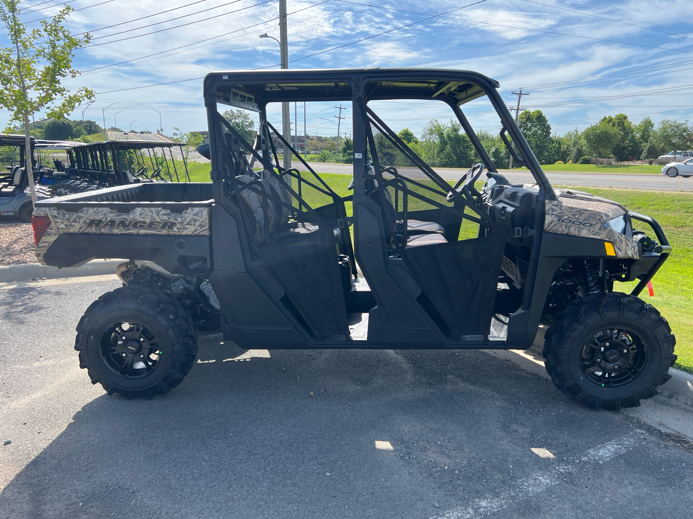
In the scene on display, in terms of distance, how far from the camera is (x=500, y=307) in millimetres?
3982

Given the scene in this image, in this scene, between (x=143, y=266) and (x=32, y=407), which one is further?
(x=143, y=266)

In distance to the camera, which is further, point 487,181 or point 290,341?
point 487,181

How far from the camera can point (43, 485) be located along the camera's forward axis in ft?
9.31

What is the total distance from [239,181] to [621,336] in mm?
3102

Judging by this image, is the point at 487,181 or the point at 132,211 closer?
the point at 132,211

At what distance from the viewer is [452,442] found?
324cm

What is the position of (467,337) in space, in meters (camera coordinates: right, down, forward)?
(0.92, 0.59, 3.65)

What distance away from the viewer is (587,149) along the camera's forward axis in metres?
53.2

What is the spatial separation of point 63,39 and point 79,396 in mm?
9698

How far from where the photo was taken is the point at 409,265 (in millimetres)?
3514

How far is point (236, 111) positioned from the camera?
438 centimetres

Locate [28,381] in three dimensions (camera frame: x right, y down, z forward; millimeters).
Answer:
(-2734, 1053, 4121)

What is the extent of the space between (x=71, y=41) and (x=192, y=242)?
376 inches

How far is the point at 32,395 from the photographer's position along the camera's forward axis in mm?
3906

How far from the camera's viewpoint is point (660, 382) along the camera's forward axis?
351cm

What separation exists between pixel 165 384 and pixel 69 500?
44.7 inches

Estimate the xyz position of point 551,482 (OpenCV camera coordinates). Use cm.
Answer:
(122, 132, 284)

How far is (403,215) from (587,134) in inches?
2229

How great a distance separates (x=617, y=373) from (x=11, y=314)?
639 cm

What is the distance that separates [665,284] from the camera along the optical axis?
6.90m
